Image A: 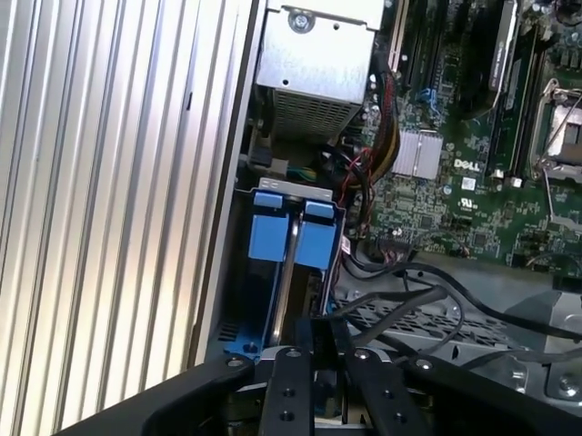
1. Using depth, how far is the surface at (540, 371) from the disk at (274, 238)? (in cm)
Around 24.4 centimetres
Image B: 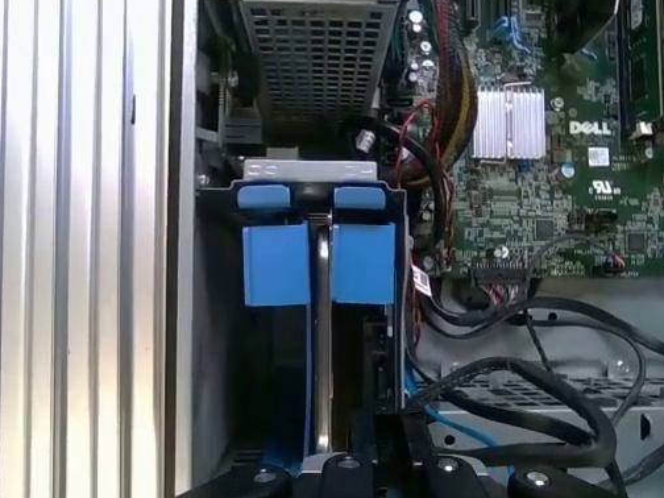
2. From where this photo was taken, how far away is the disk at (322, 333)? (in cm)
Around 17.4 centimetres
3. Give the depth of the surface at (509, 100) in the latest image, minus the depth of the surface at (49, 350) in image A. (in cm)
-5.3 centimetres
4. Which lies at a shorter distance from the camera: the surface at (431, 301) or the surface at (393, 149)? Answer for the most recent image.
The surface at (393, 149)
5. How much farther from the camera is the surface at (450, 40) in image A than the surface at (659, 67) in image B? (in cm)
5.8 centimetres
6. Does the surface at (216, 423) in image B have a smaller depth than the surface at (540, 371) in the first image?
Yes
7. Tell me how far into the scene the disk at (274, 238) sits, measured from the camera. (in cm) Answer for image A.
Around 21.3 centimetres
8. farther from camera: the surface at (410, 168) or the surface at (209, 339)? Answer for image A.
The surface at (410, 168)
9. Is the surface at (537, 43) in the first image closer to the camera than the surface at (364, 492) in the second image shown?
No
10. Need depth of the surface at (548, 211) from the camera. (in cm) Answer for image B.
Around 31.1 centimetres
